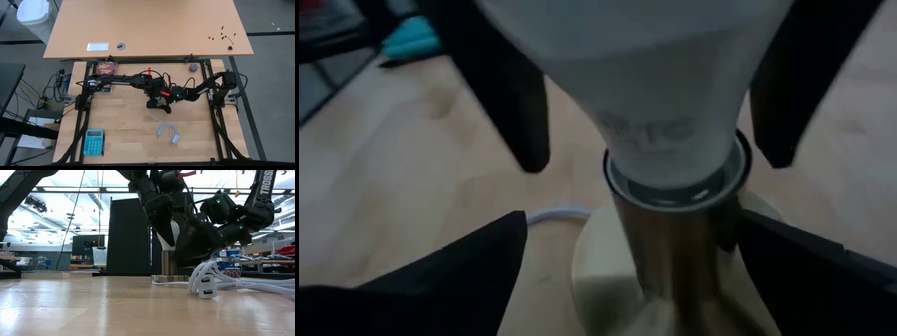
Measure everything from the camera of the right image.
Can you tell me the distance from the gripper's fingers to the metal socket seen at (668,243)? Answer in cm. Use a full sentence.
Measured at the fingertips, my distance to the metal socket seen at (668,243) is 2.3 centimetres.
